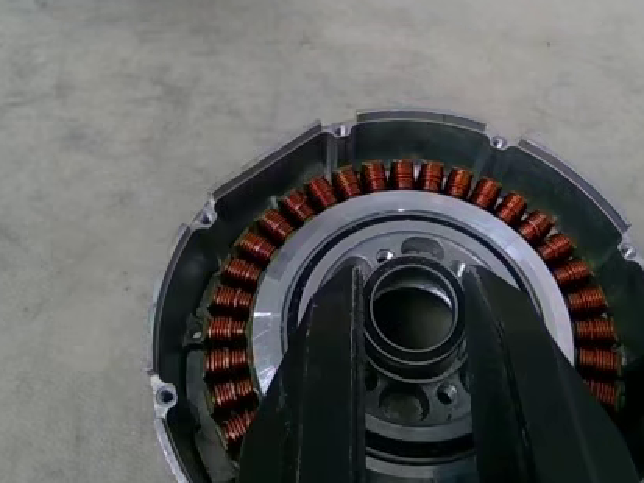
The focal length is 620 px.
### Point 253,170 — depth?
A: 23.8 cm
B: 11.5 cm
B: 11.5 cm

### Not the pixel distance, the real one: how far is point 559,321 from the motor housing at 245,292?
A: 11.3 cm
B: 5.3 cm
B: 5.3 cm

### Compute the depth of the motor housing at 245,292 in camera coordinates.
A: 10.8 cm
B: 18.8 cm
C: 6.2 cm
A: 10.8 cm

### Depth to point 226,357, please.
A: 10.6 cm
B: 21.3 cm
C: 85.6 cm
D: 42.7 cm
A: 10.6 cm

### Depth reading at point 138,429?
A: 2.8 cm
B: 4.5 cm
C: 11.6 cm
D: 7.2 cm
C: 11.6 cm

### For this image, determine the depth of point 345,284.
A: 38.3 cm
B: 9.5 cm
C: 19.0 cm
B: 9.5 cm

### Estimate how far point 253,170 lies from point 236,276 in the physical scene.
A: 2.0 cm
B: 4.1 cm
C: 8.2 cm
A: 2.0 cm

